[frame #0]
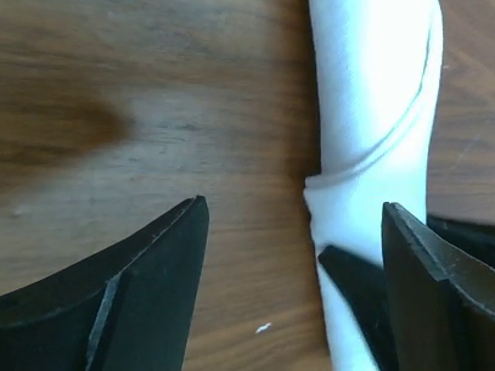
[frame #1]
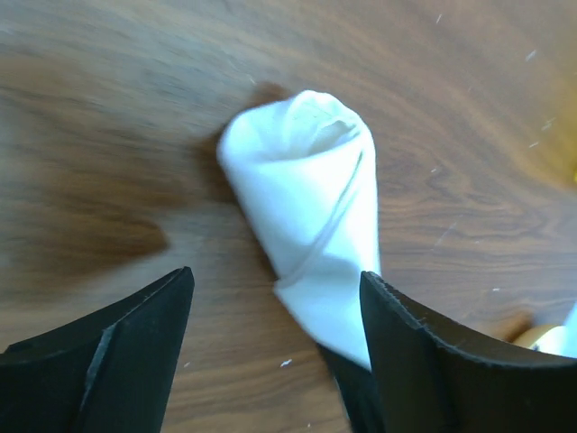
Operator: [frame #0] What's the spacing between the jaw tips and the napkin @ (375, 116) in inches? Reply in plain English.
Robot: 2.4 in, roughly.
